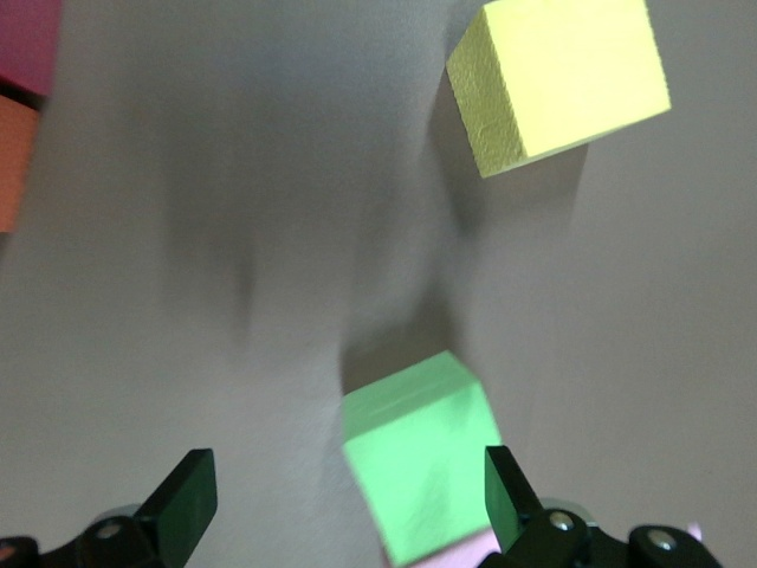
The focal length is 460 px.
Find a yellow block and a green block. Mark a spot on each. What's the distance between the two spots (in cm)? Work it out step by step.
Yellow block: at (550, 76), depth ≈ 17.5 cm
Green block: at (419, 426), depth ≈ 18.4 cm
Difference across the image ≈ 14.6 cm
Depth difference = 18.4 − 17.5 = 0.9 cm
Total distance = √(difference across the image² + depth difference²) = √(14.6² + 0.9²) = 14.6 cm
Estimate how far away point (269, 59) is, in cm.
22.0
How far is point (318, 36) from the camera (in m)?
0.22
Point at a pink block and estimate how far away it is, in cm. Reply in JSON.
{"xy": [30, 23], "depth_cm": 19.5}
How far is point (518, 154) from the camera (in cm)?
18.4
